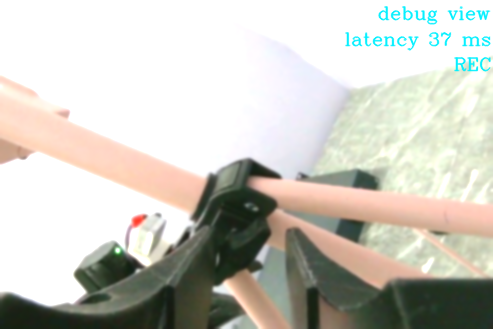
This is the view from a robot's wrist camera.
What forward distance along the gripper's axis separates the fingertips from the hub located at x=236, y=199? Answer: 1 cm
